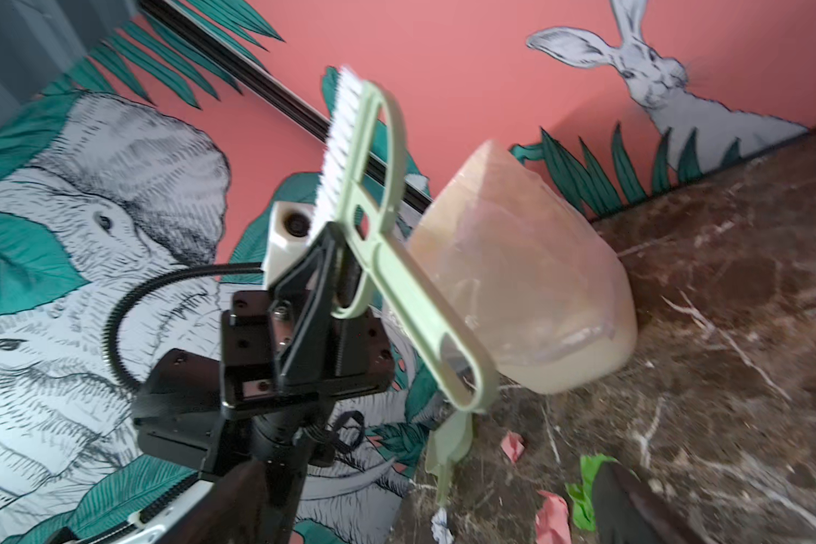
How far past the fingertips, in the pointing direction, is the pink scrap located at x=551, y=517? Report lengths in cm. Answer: 19.2 cm
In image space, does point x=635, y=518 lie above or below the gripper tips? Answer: below
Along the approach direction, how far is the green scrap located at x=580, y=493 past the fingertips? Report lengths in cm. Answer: 19.0 cm
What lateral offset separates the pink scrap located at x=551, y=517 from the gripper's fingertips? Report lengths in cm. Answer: right by 14.6 cm
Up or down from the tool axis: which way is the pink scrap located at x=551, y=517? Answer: down
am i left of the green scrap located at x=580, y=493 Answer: yes
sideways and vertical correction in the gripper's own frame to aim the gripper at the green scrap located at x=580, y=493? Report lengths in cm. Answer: right by 17.0 cm and down by 28.8 cm
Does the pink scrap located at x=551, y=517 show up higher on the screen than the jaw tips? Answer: no
